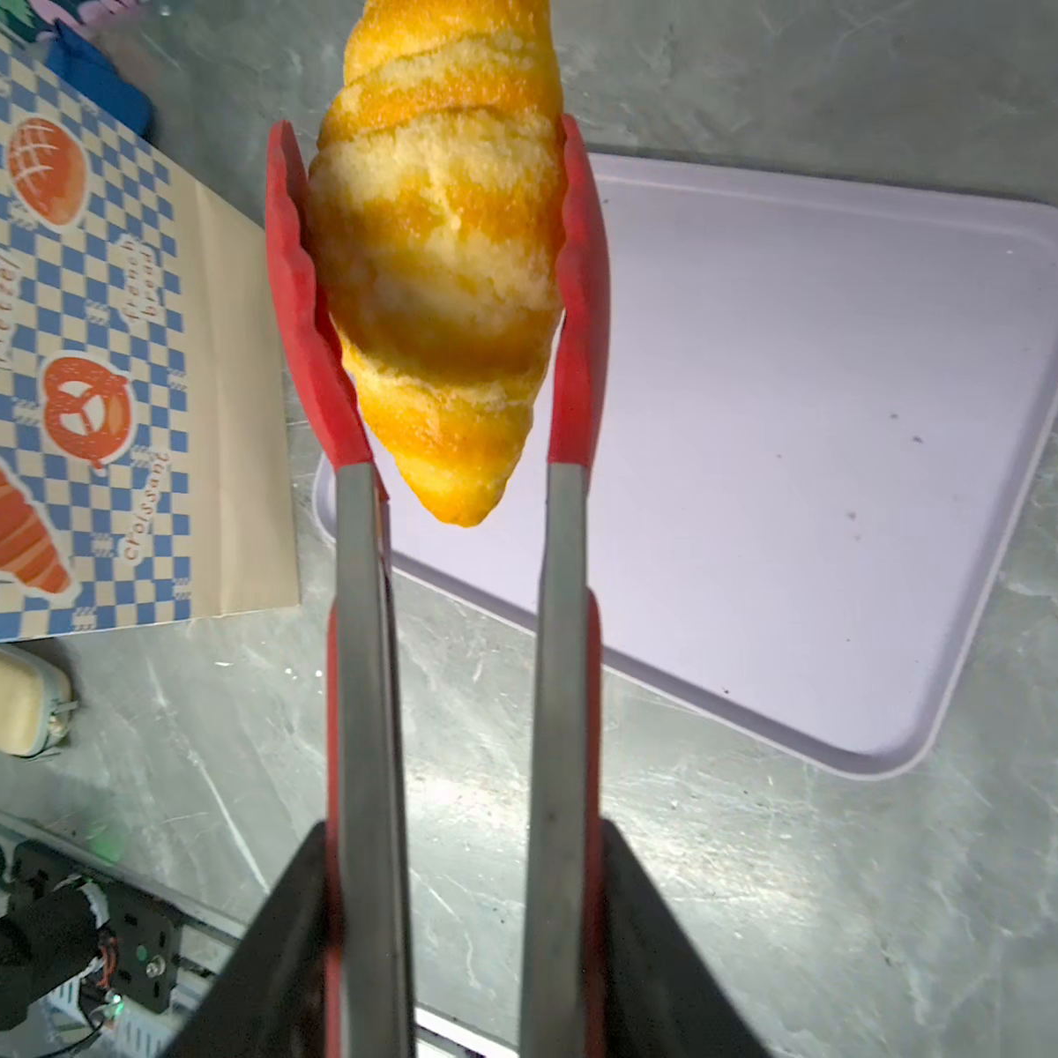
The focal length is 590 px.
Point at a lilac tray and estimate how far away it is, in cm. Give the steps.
Pixel: (853, 328)
Edges: (787, 748), (852, 183)
Size in the image = √((852 - 787)² + (748 - 183)²) = 569 px
Physical size ≈ 27.7 cm
Distance from the camera = focal length · physical size / size in the image = 590 · 27.7 / 569 = 28.7 cm
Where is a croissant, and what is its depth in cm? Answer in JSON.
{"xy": [5, 534], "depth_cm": 26.9}
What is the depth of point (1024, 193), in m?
0.29
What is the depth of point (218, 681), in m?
0.47
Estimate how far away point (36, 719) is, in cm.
49.8
